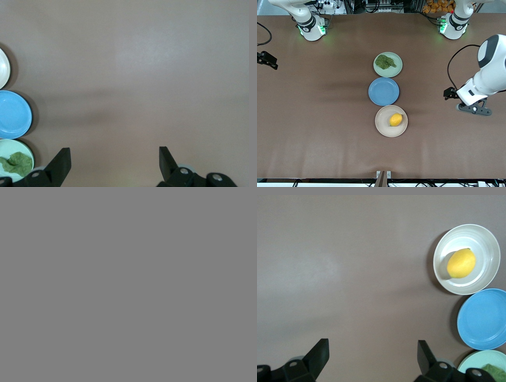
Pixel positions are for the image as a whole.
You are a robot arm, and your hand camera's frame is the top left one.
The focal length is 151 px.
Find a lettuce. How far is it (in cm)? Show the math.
Position in the image: (16, 162)
Edges: (12, 173), (20, 151)
Apparent size = sqrt((20 - 12)^2 + (173 - 151)^2) = 23 px
Actual size: about 9.8 cm
Distance = focal length * actual size / apparent size = 151 * 9.8 / 23 = 64.3 cm
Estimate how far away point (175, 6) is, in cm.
54.3
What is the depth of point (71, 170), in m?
0.65
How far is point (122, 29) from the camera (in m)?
0.56
